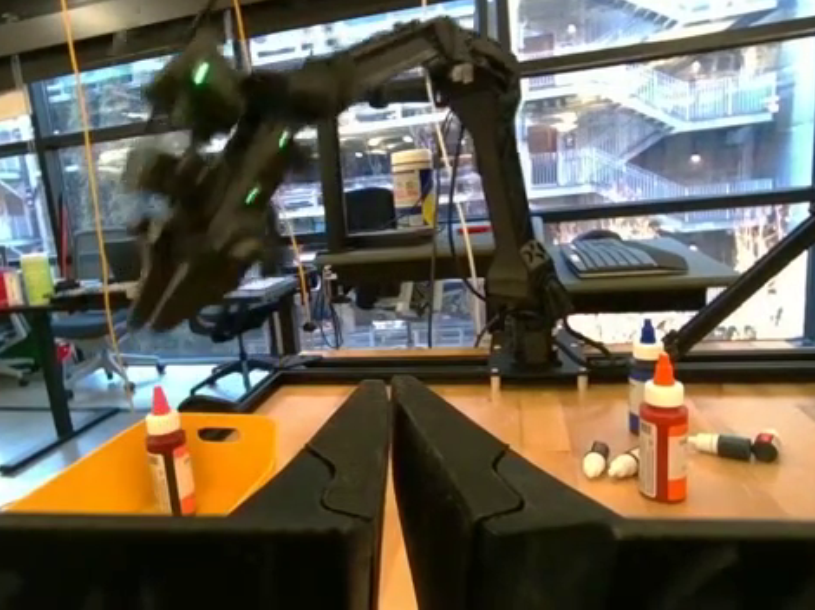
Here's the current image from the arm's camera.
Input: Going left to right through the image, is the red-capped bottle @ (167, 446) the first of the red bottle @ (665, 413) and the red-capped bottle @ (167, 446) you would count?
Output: Yes.
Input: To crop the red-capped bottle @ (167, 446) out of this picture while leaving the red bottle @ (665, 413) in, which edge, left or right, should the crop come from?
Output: Left.
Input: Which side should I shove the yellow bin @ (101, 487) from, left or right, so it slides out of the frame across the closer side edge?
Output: Right.
